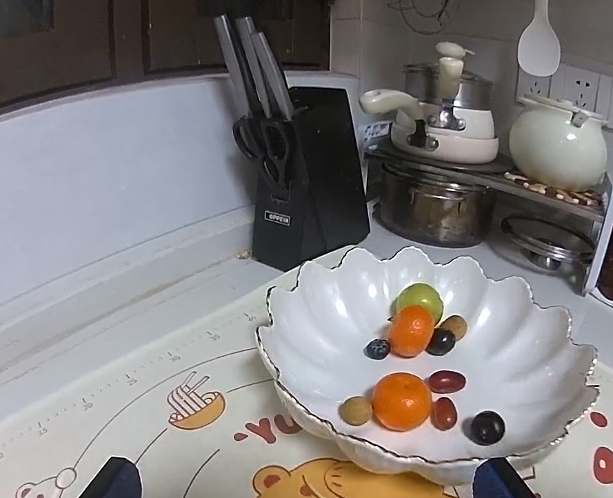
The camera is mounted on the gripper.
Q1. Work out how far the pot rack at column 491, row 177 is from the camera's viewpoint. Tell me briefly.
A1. 0.576 meters from the camera.

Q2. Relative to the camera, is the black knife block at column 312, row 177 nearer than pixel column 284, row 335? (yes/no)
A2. no

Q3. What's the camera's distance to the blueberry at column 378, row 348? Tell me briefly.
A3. 0.377 meters.

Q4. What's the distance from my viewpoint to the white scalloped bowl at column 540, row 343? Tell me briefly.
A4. Maybe 0.356 meters.

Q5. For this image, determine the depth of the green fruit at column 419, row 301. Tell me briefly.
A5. Somewhere near 0.400 meters.

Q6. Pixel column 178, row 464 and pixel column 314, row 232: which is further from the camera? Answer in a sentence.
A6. That would be pixel column 314, row 232.

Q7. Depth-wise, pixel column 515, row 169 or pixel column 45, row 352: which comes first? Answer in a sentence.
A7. Pixel column 45, row 352 is closer.

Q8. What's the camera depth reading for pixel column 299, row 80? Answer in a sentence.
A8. I'd estimate 0.623 meters.

